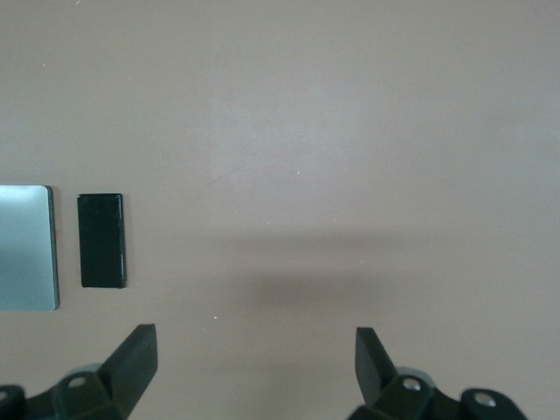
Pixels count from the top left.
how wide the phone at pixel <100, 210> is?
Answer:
around 0.076 meters
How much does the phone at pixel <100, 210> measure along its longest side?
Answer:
around 0.155 meters
